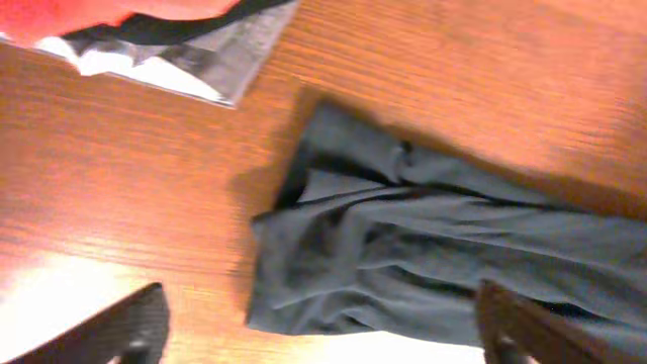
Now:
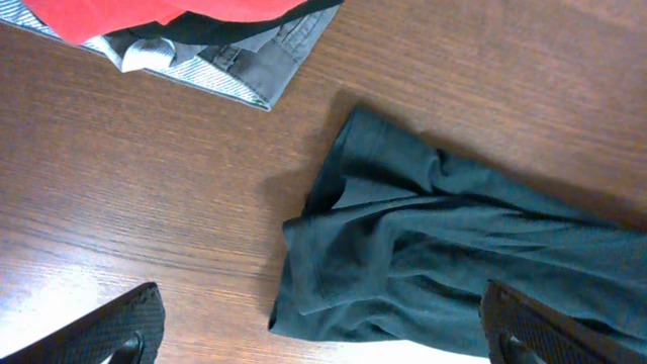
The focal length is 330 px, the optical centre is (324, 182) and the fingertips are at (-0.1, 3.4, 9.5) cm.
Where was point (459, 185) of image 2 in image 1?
[425, 175]
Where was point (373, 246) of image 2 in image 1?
[341, 238]
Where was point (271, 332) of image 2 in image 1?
[248, 327]
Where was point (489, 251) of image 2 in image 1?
[459, 239]
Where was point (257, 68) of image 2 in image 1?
[218, 67]
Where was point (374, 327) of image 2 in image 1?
[350, 319]
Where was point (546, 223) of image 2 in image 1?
[511, 210]
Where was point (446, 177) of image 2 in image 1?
[412, 168]
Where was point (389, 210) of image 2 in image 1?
[356, 202]
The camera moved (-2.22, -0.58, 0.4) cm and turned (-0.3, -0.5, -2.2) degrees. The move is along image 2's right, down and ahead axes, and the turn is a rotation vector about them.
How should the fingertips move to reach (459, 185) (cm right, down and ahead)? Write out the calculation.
Match in image 1: (425, 175)
Lens distortion: small
Corrected for the turn = (425, 175) rotated by (0.3, 0.5, 2.2) degrees = (428, 177)
Shift in x = 428 - 459 = -31 px
Pixels from centre = 428 - 324 = 104 px
Depth = (focal length * move right - pixels from centre * move ahead) / shift = (330 * (-2.22) - 104 * 0.4) / (-31) = (-732.6 - 41.6) / (-31) = -774.2 / (-31) = 25.0 cm
Right of the camera = (x - centre x) * depth / focal length = (459 - 324) * 25.0 / 330 = 10.2 cm
Down from the camera = (y - centre y) * depth / focal length = (185 - 182) * 25.0 / 330 = 0.2 cm
Offset = (right, down, depth) - fingertips = (10.2, 0.2, 25.0) - (-0.1, 3.4, 9.5) = (10.3, -3.2, 15.5) cm
Is that point where the fingertips would close? no
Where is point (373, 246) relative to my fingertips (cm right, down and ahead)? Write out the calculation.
Match in image 1: (341, 238)
Lens distortion: small
Corrected for the turn = (341, 238) rotated by (0.3, 0.5, 2.2) degrees = (342, 237)
Shift in x = 342 - 373 = -31 px
Pixels from centre = 342 - 324 = 18 px
Depth = (focal length * move right - pixels from centre * move ahead) / shift = (330 * (-2.22) - 18 * 0.4) / (-31) = (-732.6 - 7.2) / (-31) = -739.8 / (-31) = 23.9 cm
Right of the camera = (x - centre x) * depth / focal length = (373 - 324) * 23.9 / 330 = 3.5 cm
Down from the camera = (y - centre y) * depth / focal length = (246 - 182) * 23.9 / 330 = 4.6 cm
Offset = (right, down, depth) - fingertips = (3.5, 4.6, 23.9) - (-0.1, 3.4, 9.5) = (3.6, 1.2, 14.4) cm
Is that point where the fingertips would close? no
